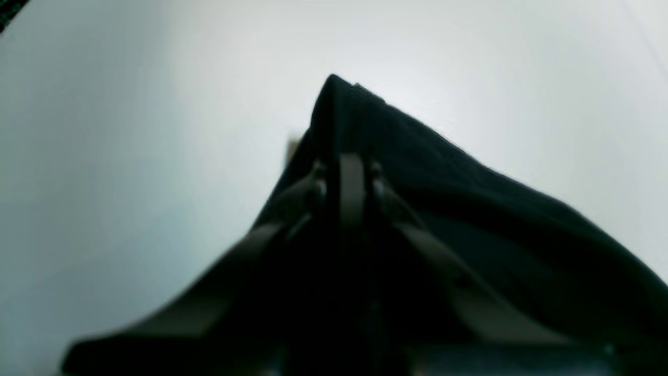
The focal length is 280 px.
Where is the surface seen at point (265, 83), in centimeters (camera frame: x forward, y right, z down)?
(15.8, -4.1, -6.0)

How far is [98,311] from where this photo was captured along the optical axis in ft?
0.377

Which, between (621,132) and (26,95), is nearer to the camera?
(26,95)

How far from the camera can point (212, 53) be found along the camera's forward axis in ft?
0.516

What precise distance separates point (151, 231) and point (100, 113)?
66 mm

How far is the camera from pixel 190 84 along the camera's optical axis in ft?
0.493

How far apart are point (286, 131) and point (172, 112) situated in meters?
0.058

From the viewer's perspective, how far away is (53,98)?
0.137m

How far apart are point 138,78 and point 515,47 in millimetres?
240

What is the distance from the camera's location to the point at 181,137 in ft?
0.465

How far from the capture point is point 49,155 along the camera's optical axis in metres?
0.129

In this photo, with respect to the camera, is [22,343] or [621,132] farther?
[621,132]

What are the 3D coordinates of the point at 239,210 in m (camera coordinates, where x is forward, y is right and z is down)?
(0.136, -0.048, 0.009)

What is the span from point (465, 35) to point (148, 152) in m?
0.209

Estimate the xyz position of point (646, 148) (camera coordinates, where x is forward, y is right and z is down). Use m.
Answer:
(0.192, 0.213, -0.030)

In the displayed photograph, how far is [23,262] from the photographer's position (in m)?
0.115

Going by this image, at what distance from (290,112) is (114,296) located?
0.383ft

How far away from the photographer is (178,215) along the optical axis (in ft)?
0.430

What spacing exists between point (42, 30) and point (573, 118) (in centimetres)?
31.9

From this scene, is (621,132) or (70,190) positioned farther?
(621,132)

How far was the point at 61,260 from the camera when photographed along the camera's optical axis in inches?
4.65
